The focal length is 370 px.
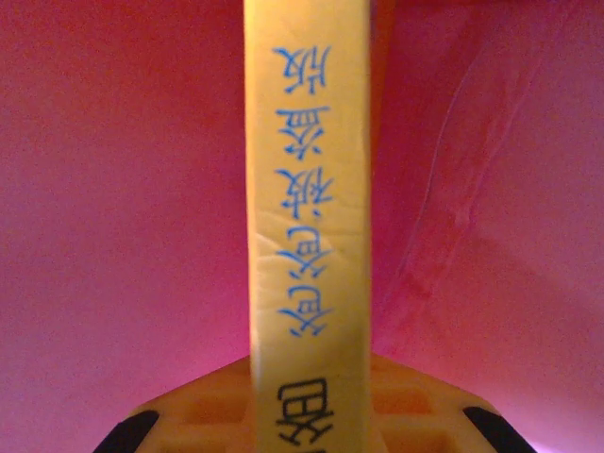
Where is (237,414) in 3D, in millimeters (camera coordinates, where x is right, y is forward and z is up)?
(-13, 69, -36)

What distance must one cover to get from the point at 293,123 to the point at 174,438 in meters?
0.050

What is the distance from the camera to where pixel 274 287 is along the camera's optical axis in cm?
4.9

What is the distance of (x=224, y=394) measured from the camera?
0.070 m

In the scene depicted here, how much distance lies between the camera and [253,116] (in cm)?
4.9

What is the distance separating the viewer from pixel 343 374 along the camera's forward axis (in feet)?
0.165

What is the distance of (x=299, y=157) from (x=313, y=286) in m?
0.017

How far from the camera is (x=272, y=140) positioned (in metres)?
0.048

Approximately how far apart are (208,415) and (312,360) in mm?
31

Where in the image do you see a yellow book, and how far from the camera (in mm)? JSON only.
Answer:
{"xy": [307, 189], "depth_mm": 48}

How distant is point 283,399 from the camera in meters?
0.049

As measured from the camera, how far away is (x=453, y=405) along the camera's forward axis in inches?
2.45

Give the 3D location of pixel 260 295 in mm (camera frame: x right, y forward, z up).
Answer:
(-6, 49, -9)

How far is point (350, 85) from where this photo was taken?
0.049 m

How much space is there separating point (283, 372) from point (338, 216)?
0.072ft
